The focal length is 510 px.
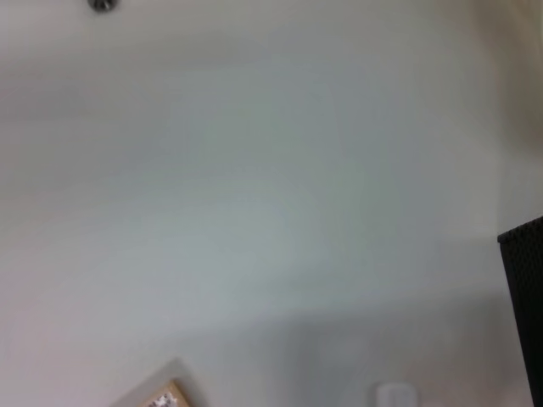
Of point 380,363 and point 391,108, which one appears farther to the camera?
point 391,108

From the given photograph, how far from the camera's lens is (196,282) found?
0.202 metres

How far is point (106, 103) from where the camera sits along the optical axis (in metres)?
0.219

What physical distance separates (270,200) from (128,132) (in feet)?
0.216

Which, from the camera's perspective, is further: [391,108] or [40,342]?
[391,108]

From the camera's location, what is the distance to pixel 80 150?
0.697ft

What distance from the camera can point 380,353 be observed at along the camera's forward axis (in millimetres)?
201

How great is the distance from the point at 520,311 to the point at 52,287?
0.598 feet

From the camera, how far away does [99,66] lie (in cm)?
22.3

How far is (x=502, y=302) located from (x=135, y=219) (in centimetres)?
15.2

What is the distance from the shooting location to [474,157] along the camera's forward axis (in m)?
0.226

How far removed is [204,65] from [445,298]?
142mm

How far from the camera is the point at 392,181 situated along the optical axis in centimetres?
22.0

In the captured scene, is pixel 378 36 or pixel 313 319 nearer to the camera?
pixel 313 319

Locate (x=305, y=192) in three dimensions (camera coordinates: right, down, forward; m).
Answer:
(0.012, -0.005, 0.215)

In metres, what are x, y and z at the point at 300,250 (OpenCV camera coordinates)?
(0.010, 0.019, 0.209)

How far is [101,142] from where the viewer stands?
0.214 m

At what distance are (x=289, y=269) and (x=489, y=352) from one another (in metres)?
0.085

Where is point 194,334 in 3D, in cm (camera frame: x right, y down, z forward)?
(-3.2, 5.0, 19.7)

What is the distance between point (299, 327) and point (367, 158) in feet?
0.255

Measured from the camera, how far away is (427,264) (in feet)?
0.695
